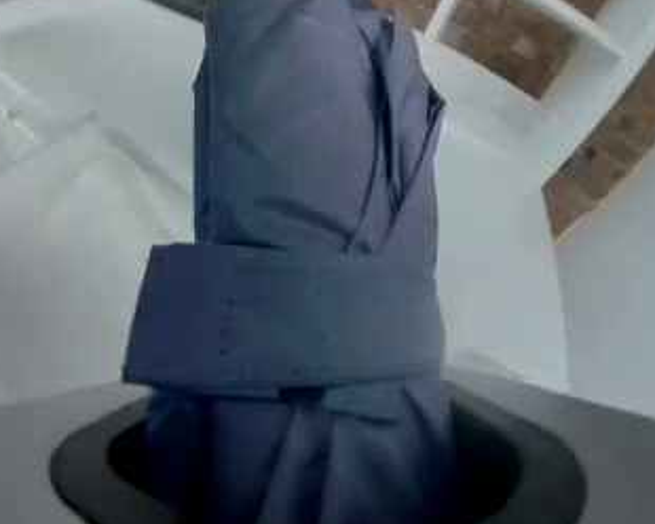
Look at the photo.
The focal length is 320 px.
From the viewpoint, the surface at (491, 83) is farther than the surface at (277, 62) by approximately 51.6cm.
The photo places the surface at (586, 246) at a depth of 70.5cm.
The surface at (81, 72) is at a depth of 30.9cm.
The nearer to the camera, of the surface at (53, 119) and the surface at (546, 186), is the surface at (53, 119).
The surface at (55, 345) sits 24.4cm from the camera.
